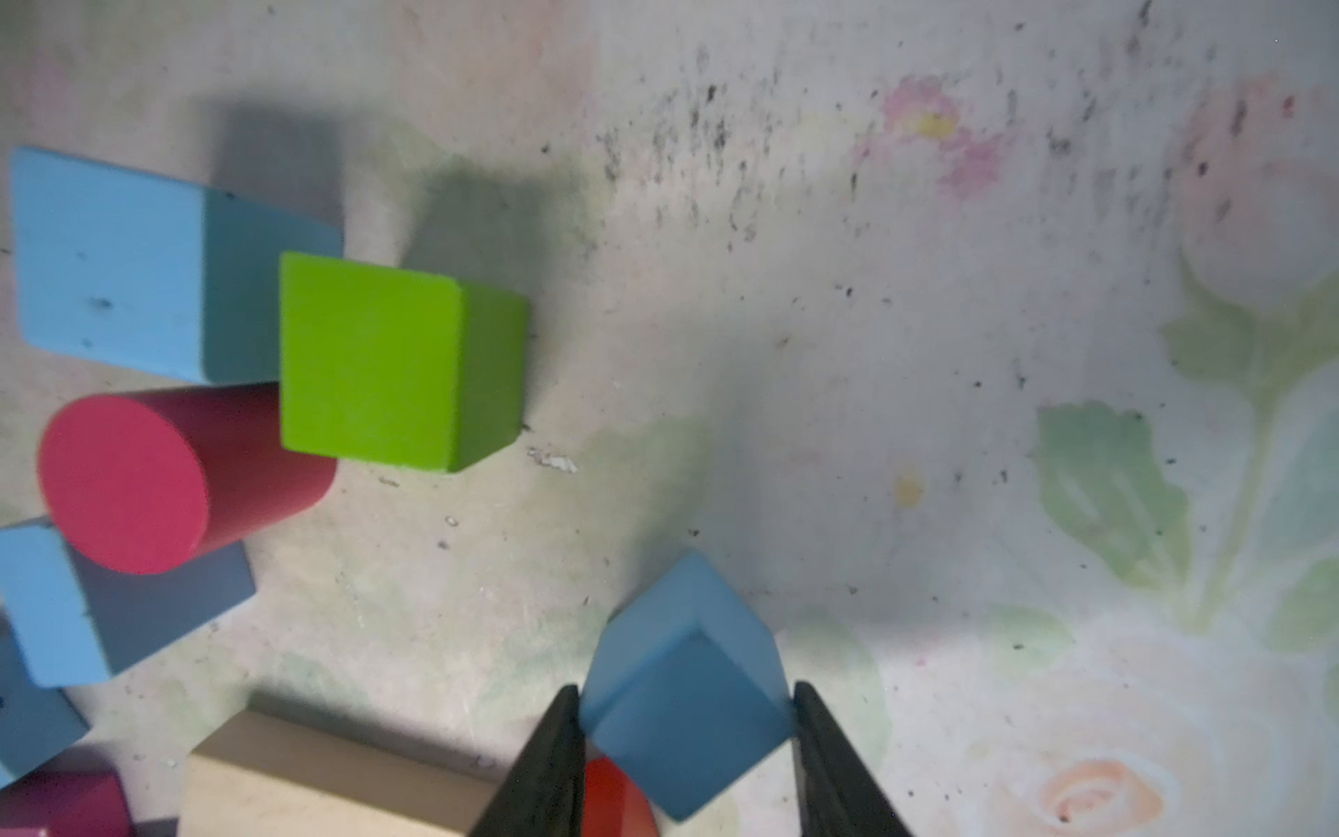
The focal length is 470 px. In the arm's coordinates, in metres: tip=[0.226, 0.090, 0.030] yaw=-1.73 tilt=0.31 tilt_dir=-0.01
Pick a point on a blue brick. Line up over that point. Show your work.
Blue brick: at (146, 257)
Going straight down, the gripper lands at: (679, 702)
Error right in the picture ≈ -0.086 m
Error up in the picture ≈ 0.078 m
Picture right, in the arm's axes = (cos(yaw), sin(yaw)) = (cos(-1.73), sin(-1.73)) = (-0.159, -0.987)
Picture up, in the arm's axes = (-sin(yaw), cos(yaw)) = (0.987, -0.159)
Move = error right × picture right + error up × picture up = -0.086 × (-0.159, -0.987) + 0.078 × (0.987, -0.159) = (0.091, 0.072) m
Goal = tip + move = (0.226, 0.090) + (0.091, 0.072) = (0.317, 0.162) m
Length of the move = √(0.091² + 0.072²) = 0.116 m
Lined up to begin with (within 0.02 m)? 0.116 ≥ 0.02, so no
